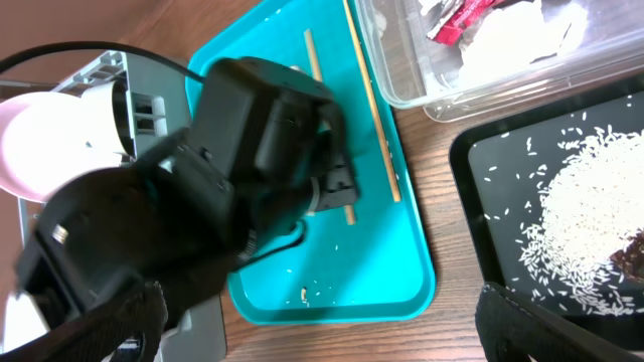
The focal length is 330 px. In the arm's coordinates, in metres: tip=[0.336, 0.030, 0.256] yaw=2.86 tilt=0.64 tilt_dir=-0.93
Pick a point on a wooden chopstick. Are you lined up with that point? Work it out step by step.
Wooden chopstick: pixel (376, 116)
Going straight down, the gripper lands at: (458, 201)
Error right in the picture ≈ -0.085 m
Error up in the picture ≈ 0.088 m
Picture right, in the arm's axes = (cos(yaw), sin(yaw)) = (cos(2.86), sin(2.86)) = (-0.961, 0.278)
Picture up, in the arm's axes = (-sin(yaw), cos(yaw)) = (-0.278, -0.961)
Move = error right × picture right + error up × picture up = -0.085 × (-0.961, 0.278) + 0.088 × (-0.278, -0.961) = (0.057, -0.108) m
New position = tip + move = (0.336, 0.030) + (0.057, -0.108) = (0.393, -0.078) m
Distance to move = √(0.057² + (-0.108)²) = 0.122 m
Lined up (within 0.02 m)? 0.122 ≥ 0.02, so no
